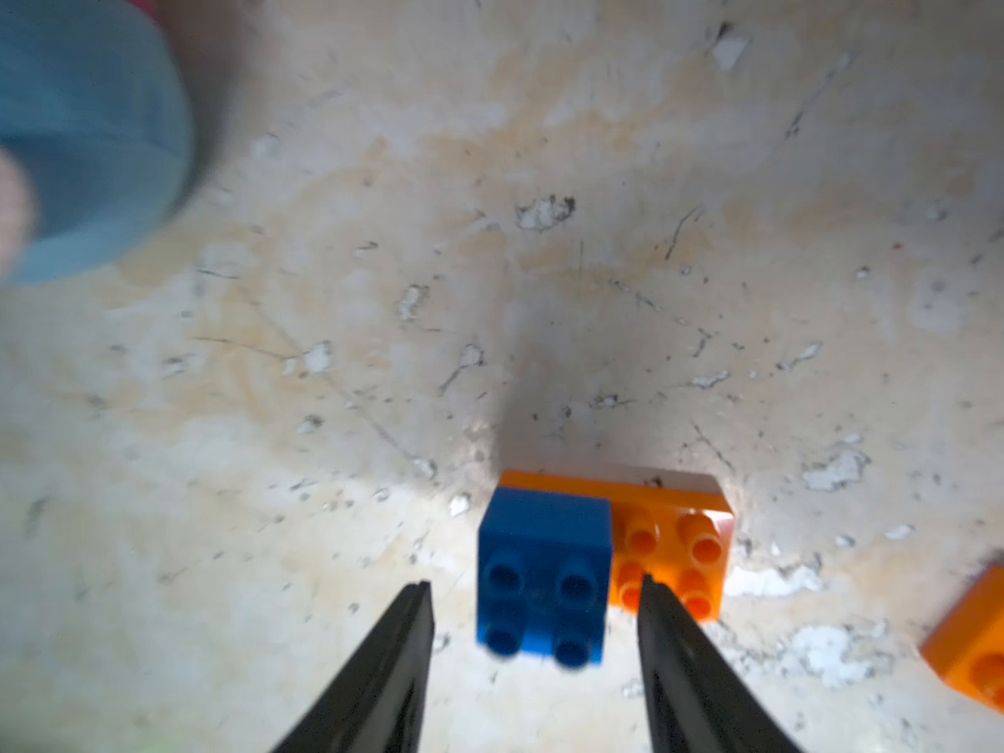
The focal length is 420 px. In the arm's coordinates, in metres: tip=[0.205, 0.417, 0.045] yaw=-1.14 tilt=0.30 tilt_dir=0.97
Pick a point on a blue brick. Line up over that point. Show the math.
Blue brick: pixel (543, 581)
Where the gripper would land: (520, 609)
Gap right in the image ≈ 0.005 m
Gap up in the image ≈ 0.008 m
Image right, in the arm's axes = (cos(yaw), sin(yaw)) = (cos(-1.14), sin(-1.14)) = (0.418, -0.909)
Image up, in the arm's axes = (-sin(yaw), cos(yaw)) = (0.909, 0.418)
Move = gap right × image right + gap up × image up = 0.005 × (0.418, -0.909) + 0.008 × (0.909, 0.418) = (0.009, -0.001) m
Goal = tip + move = (0.205, 0.417) + (0.009, -0.001) = (0.214, 0.416) m
Length of the move = √(0.009² + (-0.001)²) = 0.009 m
Lined up already (within 0.02 m)? 0.009 < 0.02, so yes
